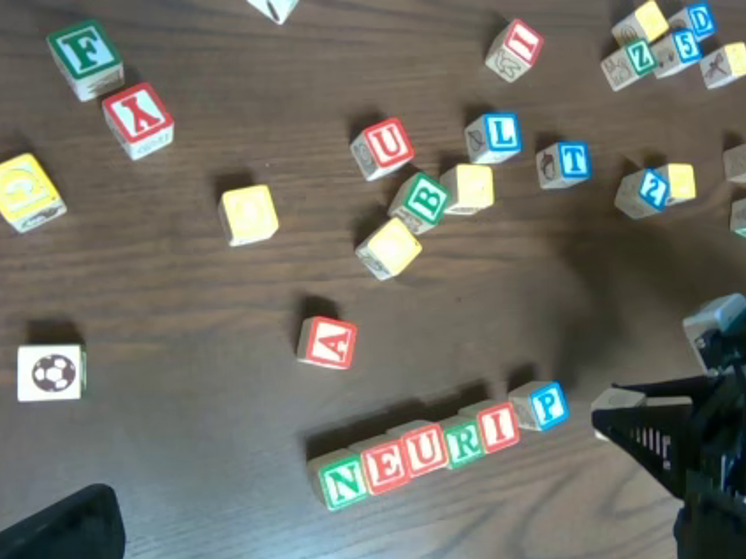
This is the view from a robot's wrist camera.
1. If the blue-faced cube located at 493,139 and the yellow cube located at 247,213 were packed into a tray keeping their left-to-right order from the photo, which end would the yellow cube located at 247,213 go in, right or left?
left
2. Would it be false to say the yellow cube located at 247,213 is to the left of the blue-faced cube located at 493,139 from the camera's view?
no
